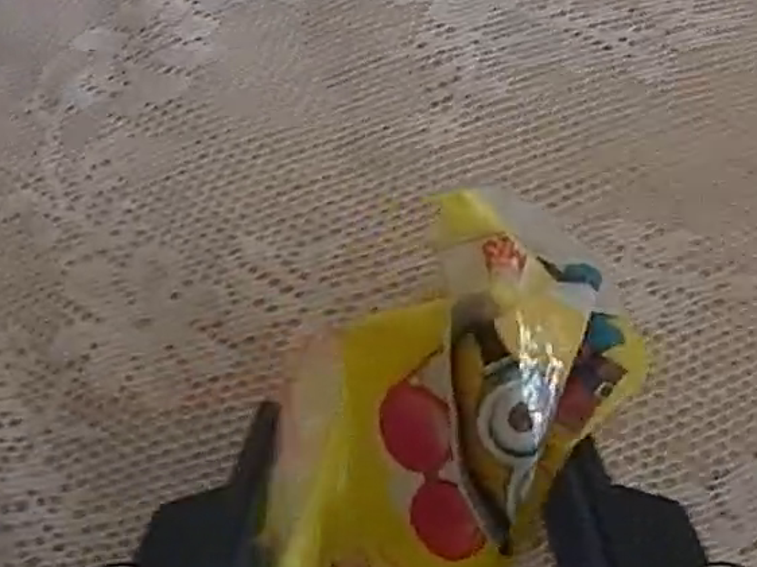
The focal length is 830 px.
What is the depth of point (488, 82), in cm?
16.5
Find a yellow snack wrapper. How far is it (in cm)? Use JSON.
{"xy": [433, 422], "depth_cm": 9.8}
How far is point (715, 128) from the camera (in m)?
0.161
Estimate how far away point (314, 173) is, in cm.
15.4
